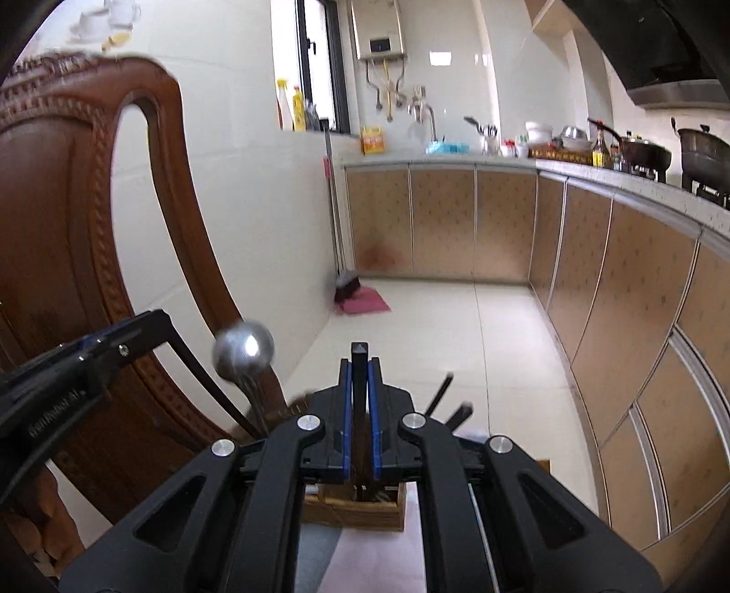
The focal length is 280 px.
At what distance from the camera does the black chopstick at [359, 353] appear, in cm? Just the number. 11.8
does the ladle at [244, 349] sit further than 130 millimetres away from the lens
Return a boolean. true
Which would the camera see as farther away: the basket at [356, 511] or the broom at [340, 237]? broom
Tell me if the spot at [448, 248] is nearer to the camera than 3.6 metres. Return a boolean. true
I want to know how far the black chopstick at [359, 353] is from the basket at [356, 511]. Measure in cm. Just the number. 19.8
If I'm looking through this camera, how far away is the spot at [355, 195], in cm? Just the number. 163.9
